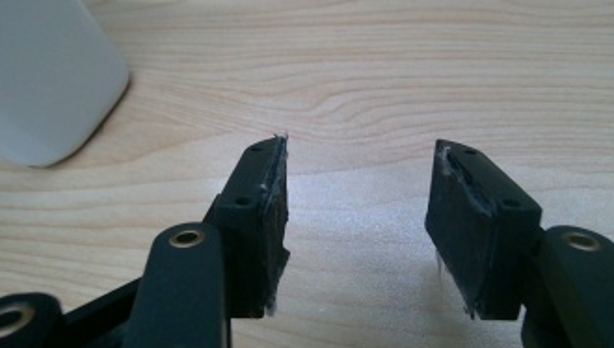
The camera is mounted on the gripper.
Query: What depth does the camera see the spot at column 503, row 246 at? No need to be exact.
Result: The spot at column 503, row 246 sits about 7 cm away.
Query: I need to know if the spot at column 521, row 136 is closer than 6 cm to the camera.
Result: No
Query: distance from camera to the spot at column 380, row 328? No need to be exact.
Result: 12 cm.
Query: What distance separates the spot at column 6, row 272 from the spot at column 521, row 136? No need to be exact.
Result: About 21 cm apart.
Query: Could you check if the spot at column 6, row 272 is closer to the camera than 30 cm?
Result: Yes
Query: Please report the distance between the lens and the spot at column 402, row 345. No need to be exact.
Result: Looks like 12 cm.
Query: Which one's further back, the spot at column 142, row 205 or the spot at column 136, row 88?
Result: The spot at column 136, row 88, it's more distant.
